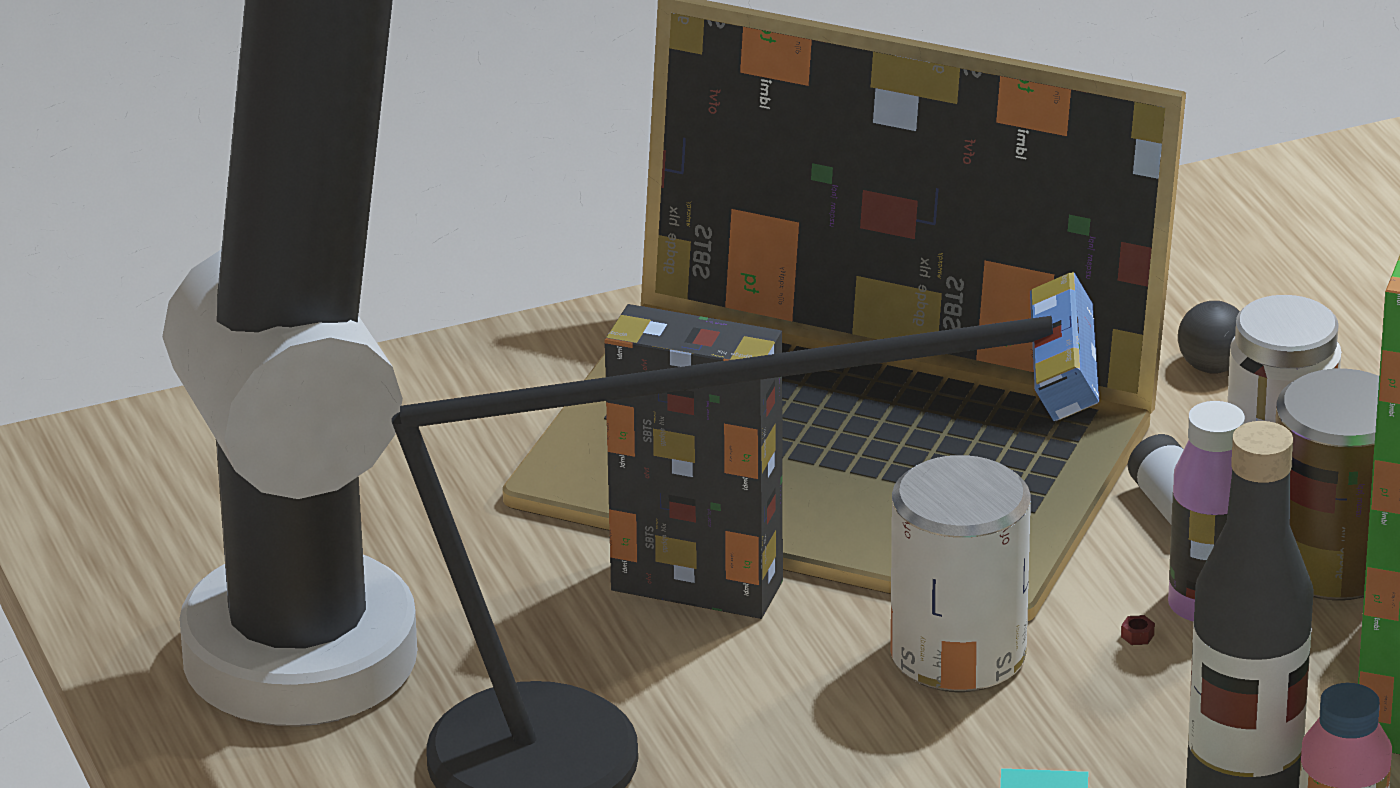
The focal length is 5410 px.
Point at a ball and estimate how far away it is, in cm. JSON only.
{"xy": [1208, 335], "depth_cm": 315.0}
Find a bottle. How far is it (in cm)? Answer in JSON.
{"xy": [1251, 629], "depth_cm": 273.9}
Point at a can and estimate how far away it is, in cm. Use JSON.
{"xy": [1331, 475], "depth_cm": 293.7}
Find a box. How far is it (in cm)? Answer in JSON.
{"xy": [695, 467], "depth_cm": 293.6}
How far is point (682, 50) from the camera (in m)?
3.154
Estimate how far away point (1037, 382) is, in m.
2.677
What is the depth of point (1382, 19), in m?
5.183
